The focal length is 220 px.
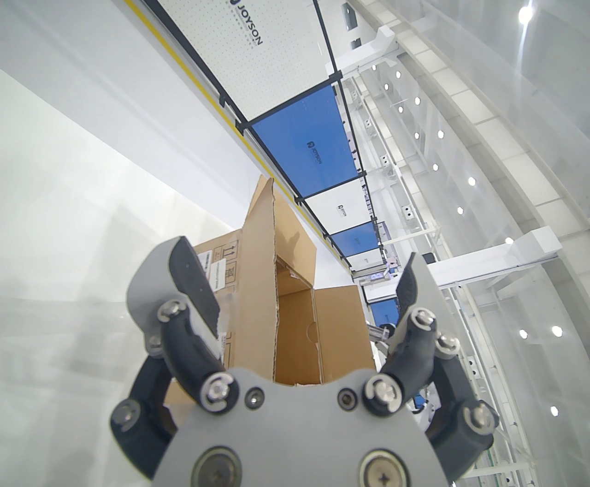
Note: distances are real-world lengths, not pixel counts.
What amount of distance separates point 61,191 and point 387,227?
691.1 cm

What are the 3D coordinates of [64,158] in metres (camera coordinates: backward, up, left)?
(-0.281, 0.117, 0.327)

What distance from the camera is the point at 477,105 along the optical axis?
4900mm

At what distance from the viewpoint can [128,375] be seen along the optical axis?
0.281 m

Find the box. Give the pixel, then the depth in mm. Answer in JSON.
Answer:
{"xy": [295, 305], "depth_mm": 587}

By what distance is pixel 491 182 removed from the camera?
16.262ft

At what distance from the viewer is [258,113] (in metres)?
2.258

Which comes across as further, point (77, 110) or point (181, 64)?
point (181, 64)

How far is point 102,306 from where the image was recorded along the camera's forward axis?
278mm

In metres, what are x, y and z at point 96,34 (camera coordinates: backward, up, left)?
(-1.048, 1.131, 1.112)

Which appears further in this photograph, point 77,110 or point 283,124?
point 283,124

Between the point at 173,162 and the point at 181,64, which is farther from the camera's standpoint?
the point at 181,64

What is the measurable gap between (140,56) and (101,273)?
1.793 meters

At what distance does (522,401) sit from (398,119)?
28.474ft

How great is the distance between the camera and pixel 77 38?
3.107 ft

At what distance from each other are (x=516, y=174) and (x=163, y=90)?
624.7 cm

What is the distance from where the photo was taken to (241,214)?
1.972 metres

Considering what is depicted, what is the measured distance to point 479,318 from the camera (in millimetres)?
5819
